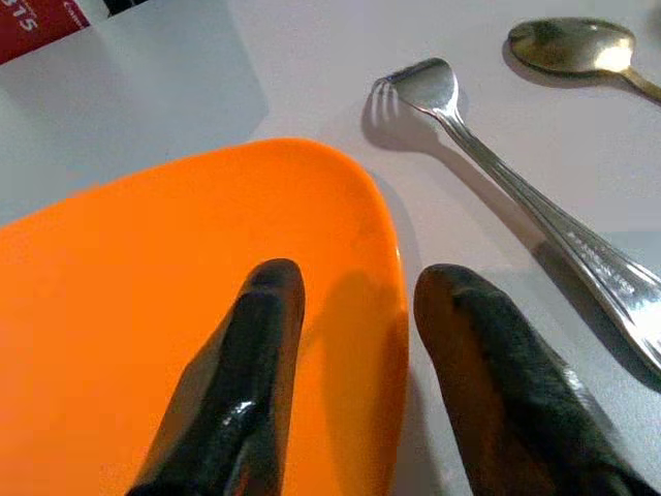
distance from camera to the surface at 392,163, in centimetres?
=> 17
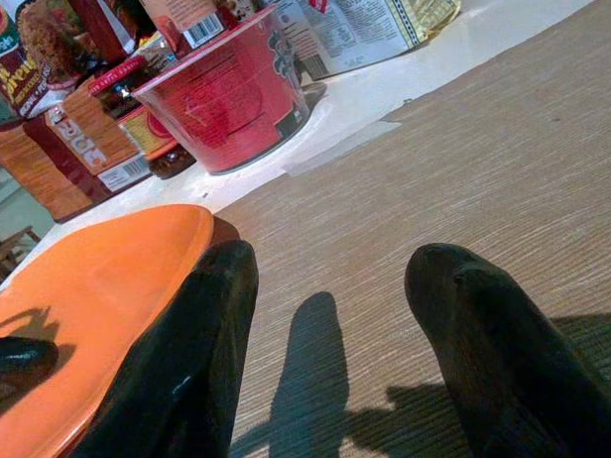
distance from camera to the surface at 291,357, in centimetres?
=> 12
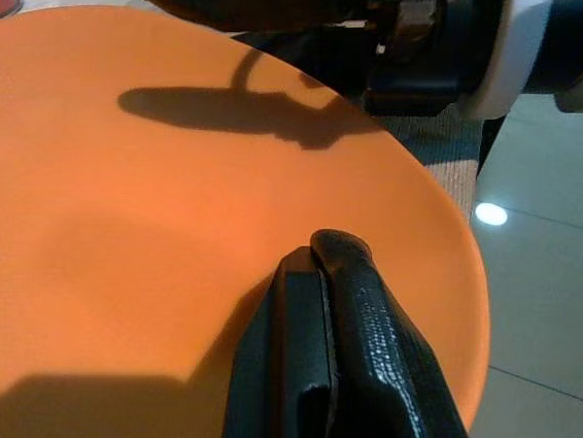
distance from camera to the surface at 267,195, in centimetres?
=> 13
